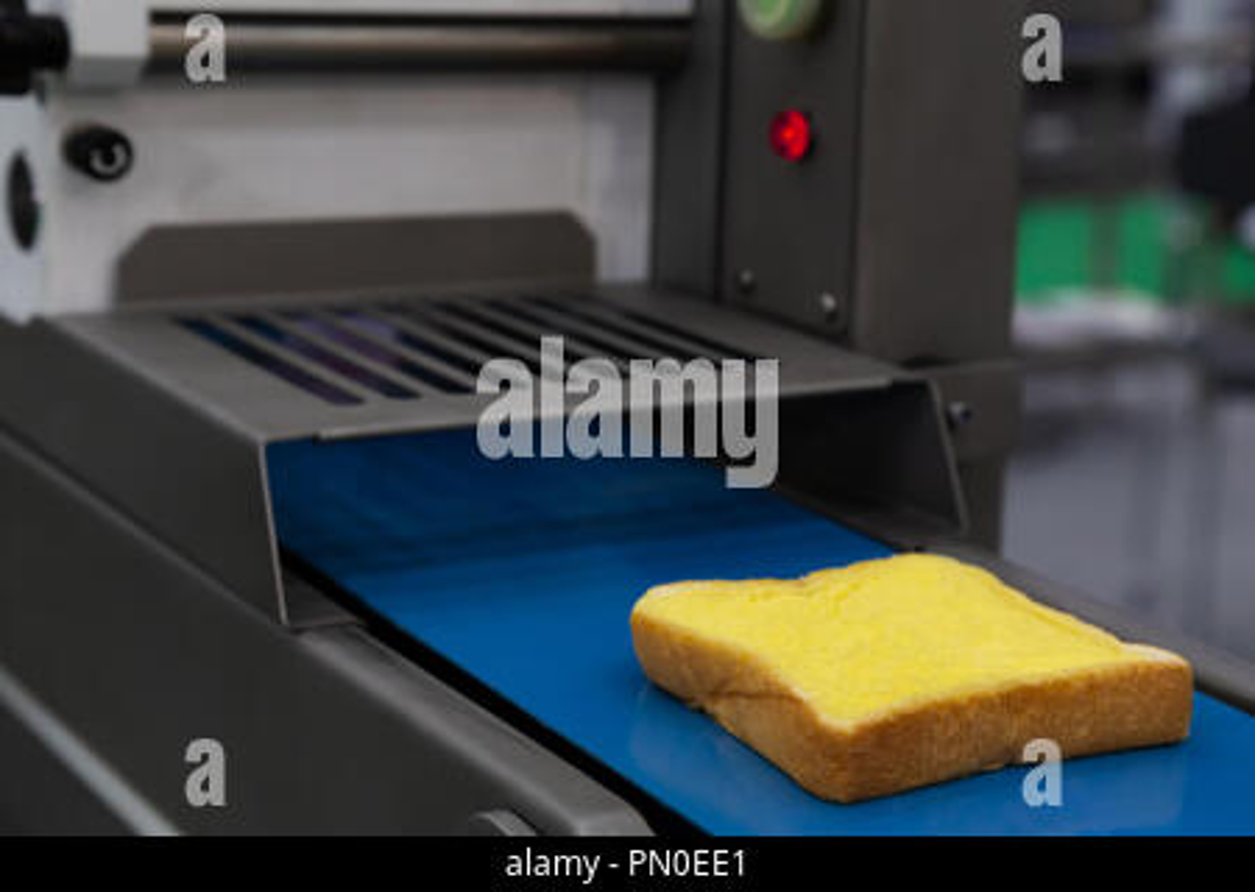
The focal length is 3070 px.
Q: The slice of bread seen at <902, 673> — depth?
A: 77.1 cm
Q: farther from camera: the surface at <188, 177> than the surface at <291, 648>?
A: yes
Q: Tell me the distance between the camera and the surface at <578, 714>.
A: 78.7 cm
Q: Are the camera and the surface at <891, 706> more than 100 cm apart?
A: no
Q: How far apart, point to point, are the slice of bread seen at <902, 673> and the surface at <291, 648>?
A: 17.1 cm
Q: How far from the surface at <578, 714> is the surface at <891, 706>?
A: 8.8 cm
